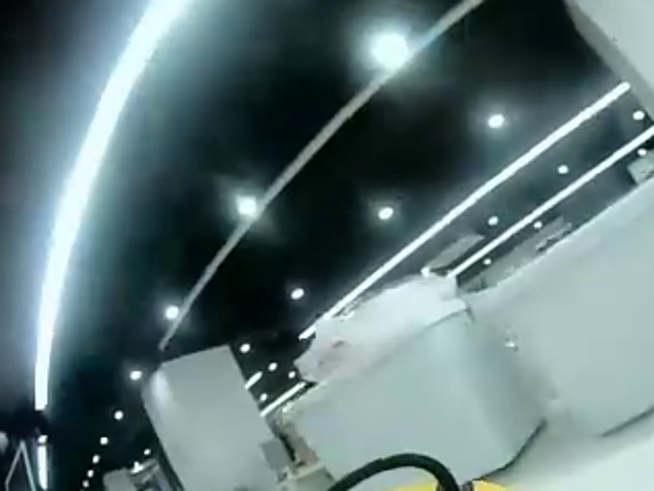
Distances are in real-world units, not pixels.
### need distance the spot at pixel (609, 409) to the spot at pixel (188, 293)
4.435 m

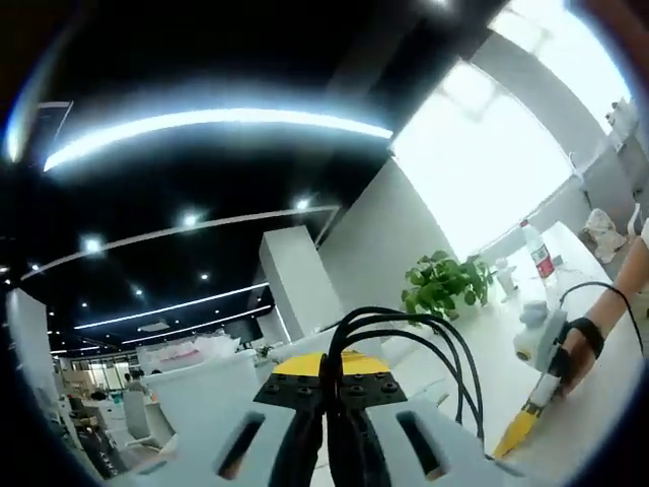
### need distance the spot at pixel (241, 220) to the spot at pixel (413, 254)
2.498 m

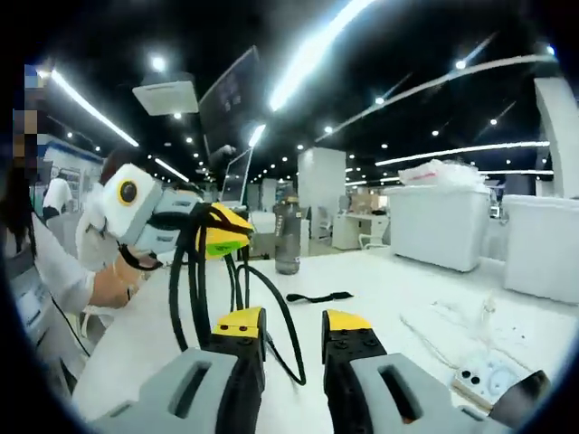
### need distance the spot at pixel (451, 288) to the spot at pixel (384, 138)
4.962 m

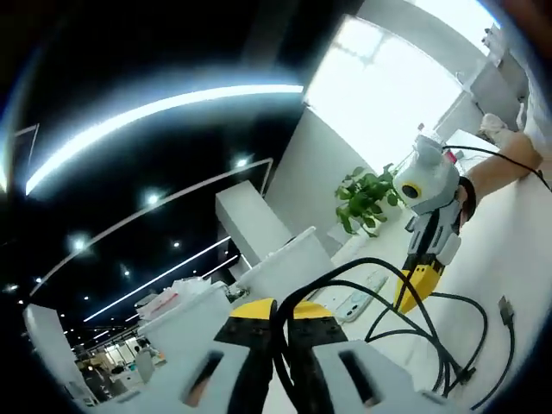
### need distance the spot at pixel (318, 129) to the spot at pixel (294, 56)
1.305 m

